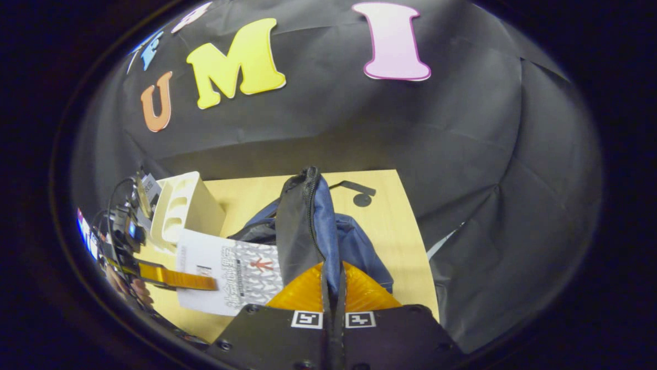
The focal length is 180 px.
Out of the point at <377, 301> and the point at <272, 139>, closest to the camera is the point at <377, 301>.
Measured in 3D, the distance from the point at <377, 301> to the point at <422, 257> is 38 cm.
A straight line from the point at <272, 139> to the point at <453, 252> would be 103 cm long.
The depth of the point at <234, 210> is 58 cm.
